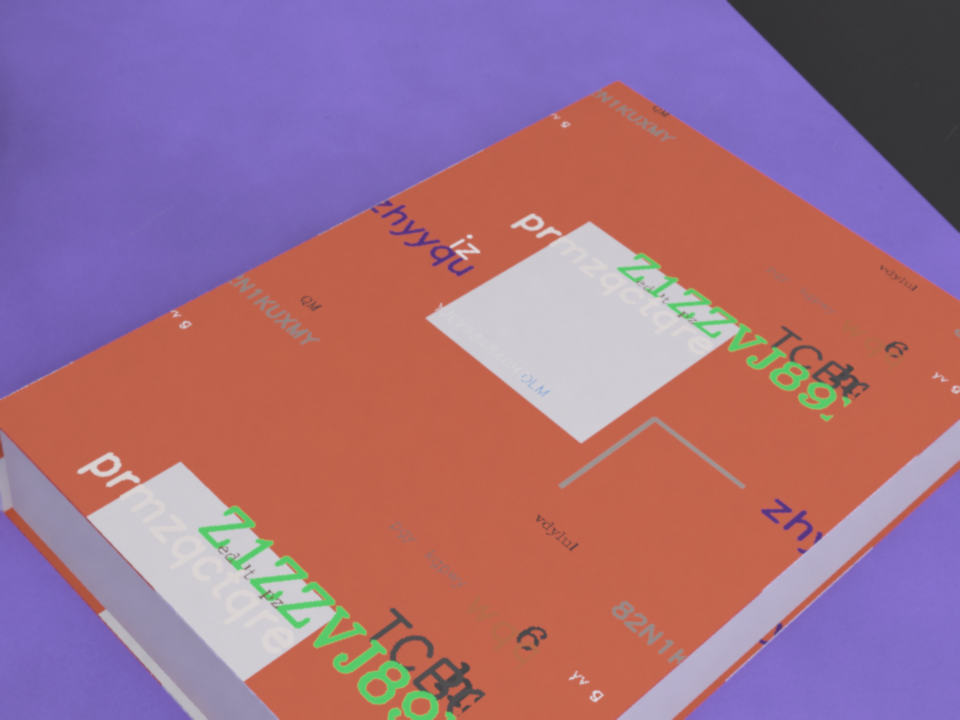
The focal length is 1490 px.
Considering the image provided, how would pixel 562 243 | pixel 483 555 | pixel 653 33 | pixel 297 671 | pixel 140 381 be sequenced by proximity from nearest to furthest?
pixel 297 671 < pixel 483 555 < pixel 140 381 < pixel 562 243 < pixel 653 33

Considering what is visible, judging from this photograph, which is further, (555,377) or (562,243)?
(562,243)

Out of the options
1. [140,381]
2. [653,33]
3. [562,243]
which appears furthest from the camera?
[653,33]

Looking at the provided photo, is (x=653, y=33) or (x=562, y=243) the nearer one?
(x=562, y=243)

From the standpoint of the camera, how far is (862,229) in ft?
1.435

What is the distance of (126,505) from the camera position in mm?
295

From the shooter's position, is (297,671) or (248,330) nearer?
(297,671)

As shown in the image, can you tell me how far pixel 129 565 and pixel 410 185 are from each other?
0.171 m

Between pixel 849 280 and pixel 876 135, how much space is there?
1299 mm

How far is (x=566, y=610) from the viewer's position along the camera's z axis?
289 millimetres

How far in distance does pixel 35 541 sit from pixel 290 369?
0.221 feet

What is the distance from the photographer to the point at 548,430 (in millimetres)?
321

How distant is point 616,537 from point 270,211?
16.0cm

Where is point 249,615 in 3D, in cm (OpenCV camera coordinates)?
(-4.3, 4.8, 28.0)

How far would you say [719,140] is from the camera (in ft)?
1.511

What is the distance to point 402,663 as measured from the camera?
0.906 feet

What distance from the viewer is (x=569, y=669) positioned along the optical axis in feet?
0.916

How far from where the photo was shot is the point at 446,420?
1.050ft

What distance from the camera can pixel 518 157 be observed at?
15.26 inches

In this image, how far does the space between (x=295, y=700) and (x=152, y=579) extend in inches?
1.50

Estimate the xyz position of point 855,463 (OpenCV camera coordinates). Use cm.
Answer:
(8.2, 2.2, 32.4)

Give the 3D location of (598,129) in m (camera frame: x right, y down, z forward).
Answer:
(0.032, -0.062, 0.400)
